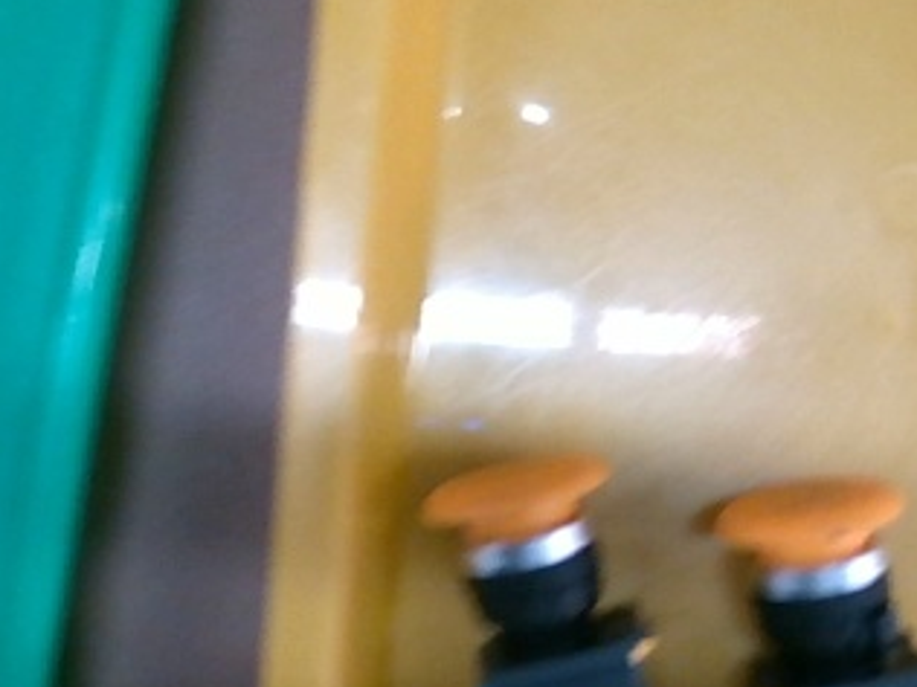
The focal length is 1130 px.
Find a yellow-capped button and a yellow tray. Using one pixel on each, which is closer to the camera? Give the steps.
Yellow-capped button: pixel (520, 500), depth ~ 23.0 cm
Yellow tray: pixel (915, 100), depth ~ 25.5 cm
Comparison: 23.0 < 25.5
Closer to the camera: yellow-capped button
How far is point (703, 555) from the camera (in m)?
0.258
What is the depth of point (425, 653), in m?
0.256
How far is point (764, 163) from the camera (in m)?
0.255
